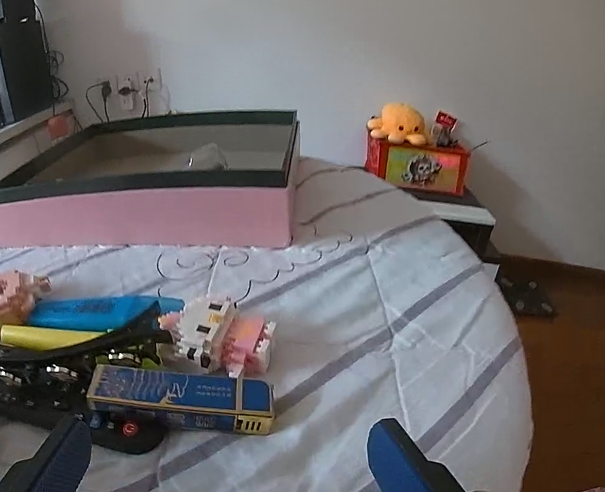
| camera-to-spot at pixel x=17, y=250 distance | 27.6 cm |
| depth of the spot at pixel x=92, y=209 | 26.6 cm |
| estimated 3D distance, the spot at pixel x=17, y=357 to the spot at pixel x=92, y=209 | 15.2 cm |
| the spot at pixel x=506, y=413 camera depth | 15.9 cm |
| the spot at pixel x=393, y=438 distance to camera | 9.5 cm |
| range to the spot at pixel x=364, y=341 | 19.8 cm |
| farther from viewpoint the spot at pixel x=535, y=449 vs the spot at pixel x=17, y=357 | the spot at pixel x=535, y=449 |
